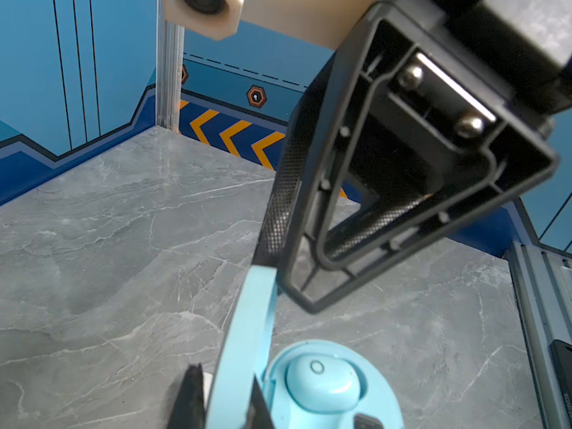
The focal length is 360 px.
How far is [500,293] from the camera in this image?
1.953 ft

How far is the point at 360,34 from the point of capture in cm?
10.7

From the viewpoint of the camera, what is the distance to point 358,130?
0.353ft

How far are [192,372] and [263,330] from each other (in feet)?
0.066

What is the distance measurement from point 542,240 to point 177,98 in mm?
742

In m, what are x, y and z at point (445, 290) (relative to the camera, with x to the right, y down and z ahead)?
(0.214, 0.096, 0.568)

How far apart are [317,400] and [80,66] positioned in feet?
2.108

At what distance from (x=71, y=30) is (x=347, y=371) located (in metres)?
0.625

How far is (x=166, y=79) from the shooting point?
76.1 centimetres

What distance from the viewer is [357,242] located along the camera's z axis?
0.118 metres

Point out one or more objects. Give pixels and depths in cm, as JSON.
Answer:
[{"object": "raised lid", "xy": [246, 327], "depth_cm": 9.1}]

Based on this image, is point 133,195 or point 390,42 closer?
point 390,42

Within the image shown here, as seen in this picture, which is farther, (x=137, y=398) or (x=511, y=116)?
(x=137, y=398)

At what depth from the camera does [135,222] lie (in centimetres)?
51.6

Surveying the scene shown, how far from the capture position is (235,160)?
2.383 feet

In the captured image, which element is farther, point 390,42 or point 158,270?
point 158,270

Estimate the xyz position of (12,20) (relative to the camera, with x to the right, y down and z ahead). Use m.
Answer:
(-0.378, -0.251, 0.415)

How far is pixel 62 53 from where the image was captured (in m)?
0.506
